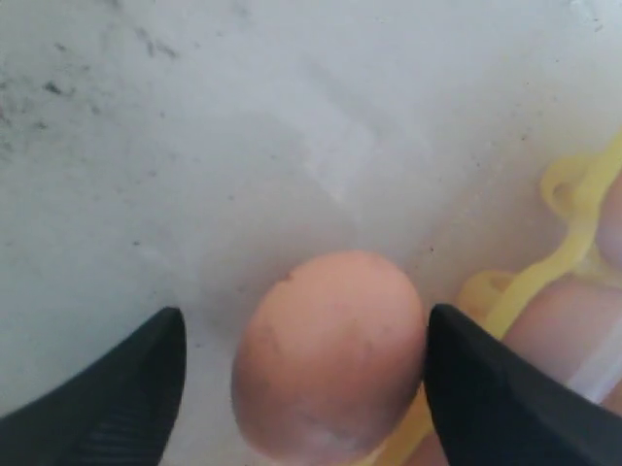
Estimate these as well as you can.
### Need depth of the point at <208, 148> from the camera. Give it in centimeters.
The depth is 11 cm.

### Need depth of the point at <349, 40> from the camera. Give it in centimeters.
The depth is 11 cm.

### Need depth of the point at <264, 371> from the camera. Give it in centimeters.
The depth is 10 cm.

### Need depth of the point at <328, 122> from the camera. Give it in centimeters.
The depth is 12 cm.

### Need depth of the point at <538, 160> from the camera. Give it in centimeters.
The depth is 15 cm.

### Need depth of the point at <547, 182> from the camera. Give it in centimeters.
The depth is 15 cm.

